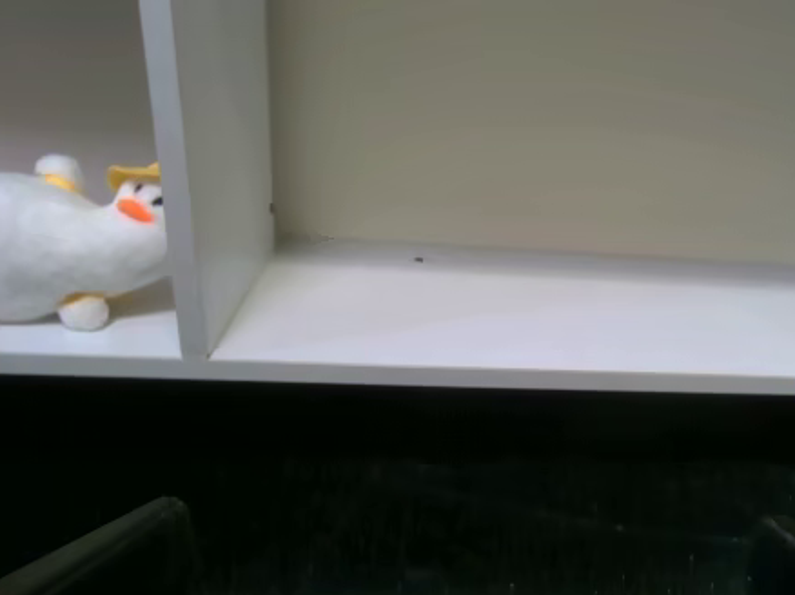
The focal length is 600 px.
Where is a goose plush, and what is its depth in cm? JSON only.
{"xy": [42, 253], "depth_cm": 28.8}
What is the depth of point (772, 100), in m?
0.464
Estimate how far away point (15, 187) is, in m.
0.291
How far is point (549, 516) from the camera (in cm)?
35.6
